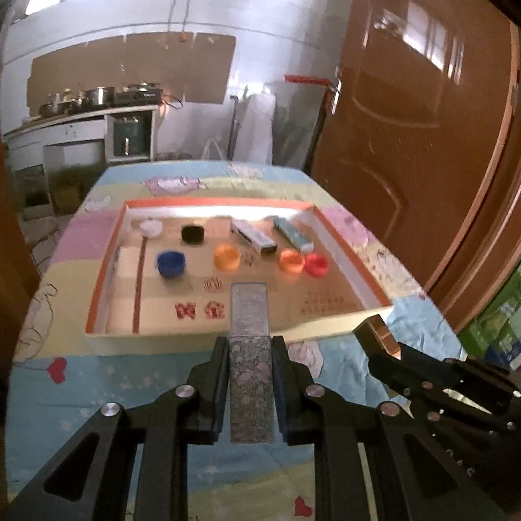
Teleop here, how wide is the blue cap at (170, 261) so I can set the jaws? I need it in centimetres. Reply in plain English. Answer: The width of the blue cap at (170, 261) is 3.0 centimetres.
